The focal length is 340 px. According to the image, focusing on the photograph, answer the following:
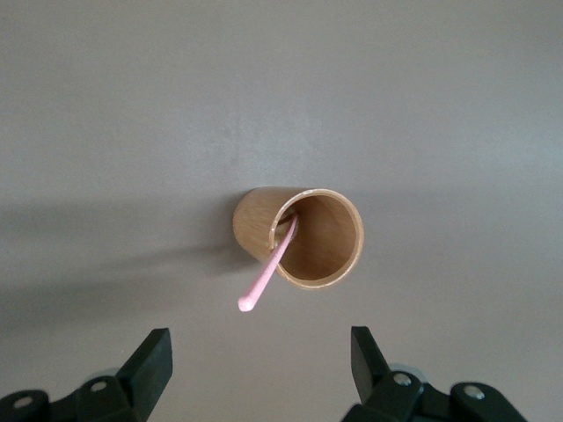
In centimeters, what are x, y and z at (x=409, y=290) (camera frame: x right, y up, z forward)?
(16.8, -10.5, 45.4)

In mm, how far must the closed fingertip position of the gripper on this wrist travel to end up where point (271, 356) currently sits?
255

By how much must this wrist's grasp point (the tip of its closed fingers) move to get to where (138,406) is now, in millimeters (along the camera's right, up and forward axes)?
(-40, -8, -46)

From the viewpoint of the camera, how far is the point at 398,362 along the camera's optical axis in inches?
18.19

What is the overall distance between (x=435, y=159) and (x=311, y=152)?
0.179 meters

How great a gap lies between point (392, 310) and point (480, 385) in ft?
1.210

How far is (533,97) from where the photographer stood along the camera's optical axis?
1.617 ft

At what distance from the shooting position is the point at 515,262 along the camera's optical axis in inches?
20.46

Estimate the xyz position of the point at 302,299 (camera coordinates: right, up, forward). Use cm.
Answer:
(2.2, -10.2, 40.1)

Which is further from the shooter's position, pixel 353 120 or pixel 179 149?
pixel 353 120

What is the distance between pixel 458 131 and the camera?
1.485 feet

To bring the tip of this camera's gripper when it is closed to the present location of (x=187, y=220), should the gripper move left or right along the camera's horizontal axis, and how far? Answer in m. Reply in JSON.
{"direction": "left", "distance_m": 0.086}

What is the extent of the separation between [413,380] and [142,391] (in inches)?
3.69

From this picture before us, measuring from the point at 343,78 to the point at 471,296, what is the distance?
0.362 metres

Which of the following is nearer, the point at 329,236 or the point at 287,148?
the point at 329,236

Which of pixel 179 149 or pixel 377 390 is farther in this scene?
pixel 179 149

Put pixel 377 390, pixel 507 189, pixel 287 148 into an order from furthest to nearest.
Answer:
pixel 507 189, pixel 287 148, pixel 377 390

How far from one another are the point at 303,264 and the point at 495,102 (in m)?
0.374

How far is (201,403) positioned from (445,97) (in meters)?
0.475

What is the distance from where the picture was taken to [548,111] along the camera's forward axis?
50.7cm

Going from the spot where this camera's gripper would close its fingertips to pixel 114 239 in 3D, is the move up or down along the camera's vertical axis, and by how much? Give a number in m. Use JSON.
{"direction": "up", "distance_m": 0.034}

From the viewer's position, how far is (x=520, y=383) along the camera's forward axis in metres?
0.557

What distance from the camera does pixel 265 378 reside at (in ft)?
1.297

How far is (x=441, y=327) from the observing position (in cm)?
48.2

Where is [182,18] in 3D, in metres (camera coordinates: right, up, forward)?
(-0.097, 0.186, 0.322)

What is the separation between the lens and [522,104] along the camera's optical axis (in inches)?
19.16

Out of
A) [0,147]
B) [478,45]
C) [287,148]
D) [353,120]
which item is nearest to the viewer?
[0,147]
